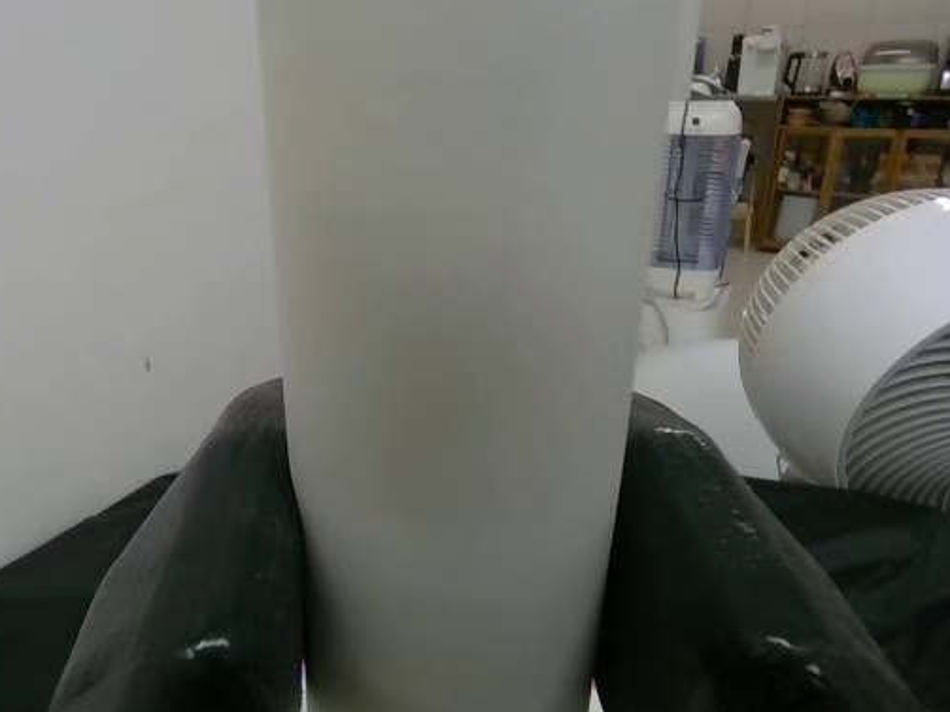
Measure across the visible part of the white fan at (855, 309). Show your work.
Real size ≈ 22.1 cm
Edges: (855, 204), (855, 488)
Size in the image = 488 - 204 = 284 px
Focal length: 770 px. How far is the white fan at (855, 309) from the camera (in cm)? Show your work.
Depth = focal length · real size / size in the image = 770 · 22.1 / 284 = 59.9 cm
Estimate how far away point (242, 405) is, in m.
0.08
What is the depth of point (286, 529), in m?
0.07
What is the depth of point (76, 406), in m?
0.61
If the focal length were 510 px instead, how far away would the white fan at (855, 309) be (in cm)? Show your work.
Depth = focal length · real size / size in the image = 510 · 22.1 / 284 = 39.7 cm
